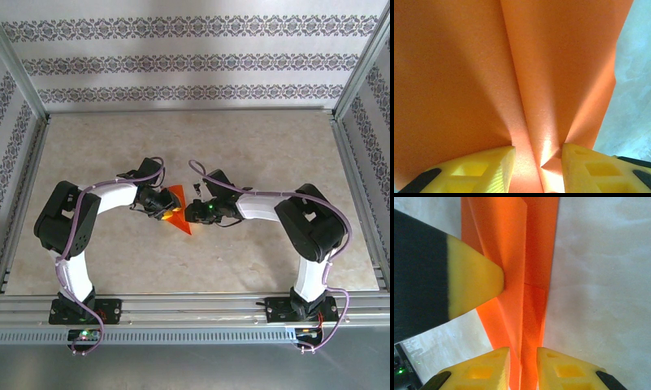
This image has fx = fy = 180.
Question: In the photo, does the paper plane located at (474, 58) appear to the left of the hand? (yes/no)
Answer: yes

